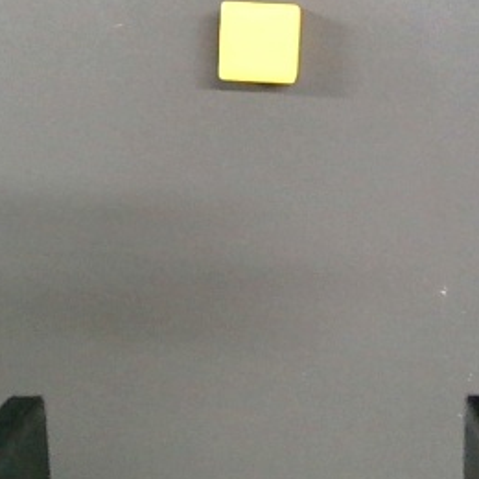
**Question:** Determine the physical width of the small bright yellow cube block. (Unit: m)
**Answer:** Approximately 0.051 m.

